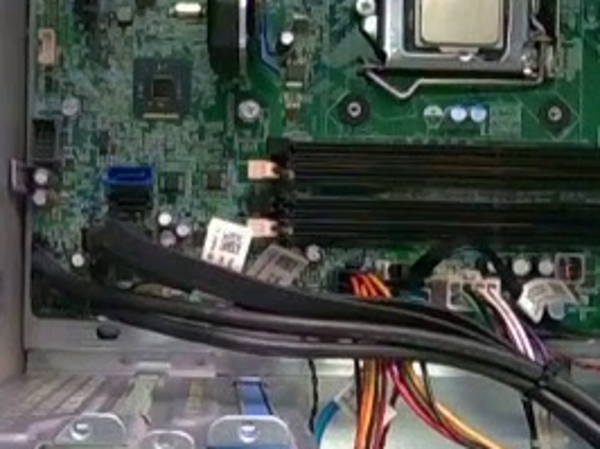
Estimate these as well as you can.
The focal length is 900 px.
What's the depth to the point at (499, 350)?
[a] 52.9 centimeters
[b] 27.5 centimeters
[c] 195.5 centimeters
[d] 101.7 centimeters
b
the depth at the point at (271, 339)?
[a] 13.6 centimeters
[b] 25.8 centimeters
b
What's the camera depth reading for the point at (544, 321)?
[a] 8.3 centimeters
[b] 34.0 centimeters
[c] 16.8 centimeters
b
